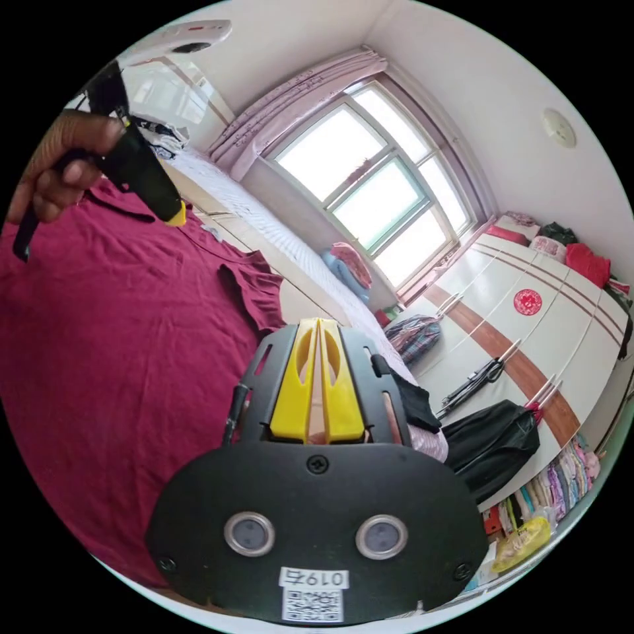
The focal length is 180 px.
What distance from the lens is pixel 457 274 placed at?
11.786ft

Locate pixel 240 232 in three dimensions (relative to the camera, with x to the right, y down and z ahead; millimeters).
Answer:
(-457, -539, 957)

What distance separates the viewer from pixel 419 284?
4582mm

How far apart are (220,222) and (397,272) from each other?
500.8cm

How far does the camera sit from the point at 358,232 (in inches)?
169.59

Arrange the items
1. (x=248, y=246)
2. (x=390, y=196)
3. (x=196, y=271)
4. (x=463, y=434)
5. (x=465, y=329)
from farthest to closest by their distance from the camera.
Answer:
(x=390, y=196) → (x=465, y=329) → (x=463, y=434) → (x=248, y=246) → (x=196, y=271)

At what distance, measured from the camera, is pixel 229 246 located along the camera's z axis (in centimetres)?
70.0

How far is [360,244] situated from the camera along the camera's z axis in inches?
167.48

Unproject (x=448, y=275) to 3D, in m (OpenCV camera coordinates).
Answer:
(3.286, -1.200, 3.828)

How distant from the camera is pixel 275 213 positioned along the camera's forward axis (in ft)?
11.311

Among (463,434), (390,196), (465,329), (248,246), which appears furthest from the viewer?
(390,196)

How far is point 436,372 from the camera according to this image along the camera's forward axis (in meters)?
2.920

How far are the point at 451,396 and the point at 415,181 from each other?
198.29 inches

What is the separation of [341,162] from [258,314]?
15.708 feet

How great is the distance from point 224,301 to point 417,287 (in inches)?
206.56

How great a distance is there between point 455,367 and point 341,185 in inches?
179.87

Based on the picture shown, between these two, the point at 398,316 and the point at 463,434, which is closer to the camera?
the point at 463,434

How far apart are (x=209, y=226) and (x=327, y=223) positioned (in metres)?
3.592

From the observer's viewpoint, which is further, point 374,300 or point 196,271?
point 374,300

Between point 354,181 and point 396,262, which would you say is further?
point 396,262

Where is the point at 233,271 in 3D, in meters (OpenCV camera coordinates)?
(-0.282, -0.174, 0.563)

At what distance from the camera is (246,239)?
37.41 inches

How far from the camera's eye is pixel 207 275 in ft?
1.539
